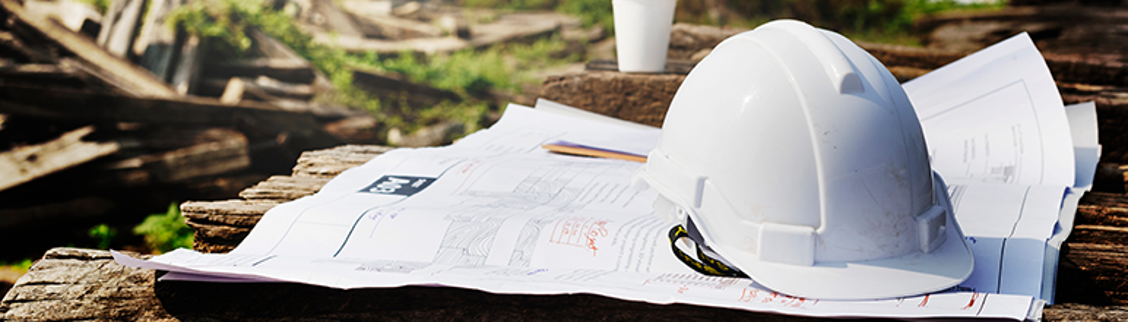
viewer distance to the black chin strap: 57 cm
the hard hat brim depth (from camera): 51 cm
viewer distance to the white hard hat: 50 cm
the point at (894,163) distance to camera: 51 cm
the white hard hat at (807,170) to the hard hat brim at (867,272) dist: 9 cm
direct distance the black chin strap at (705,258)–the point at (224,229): 46 cm
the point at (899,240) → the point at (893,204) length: 3 cm
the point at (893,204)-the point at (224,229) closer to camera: the point at (893,204)
